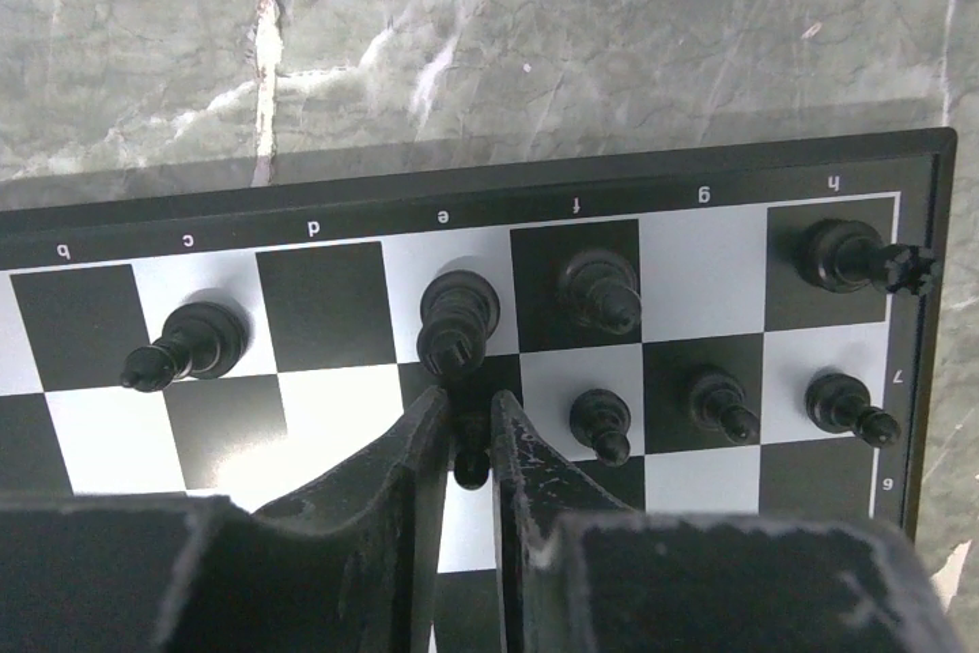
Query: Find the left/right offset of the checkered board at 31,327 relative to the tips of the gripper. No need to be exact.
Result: 4 in to the left
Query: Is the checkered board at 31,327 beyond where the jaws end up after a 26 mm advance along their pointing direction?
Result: No
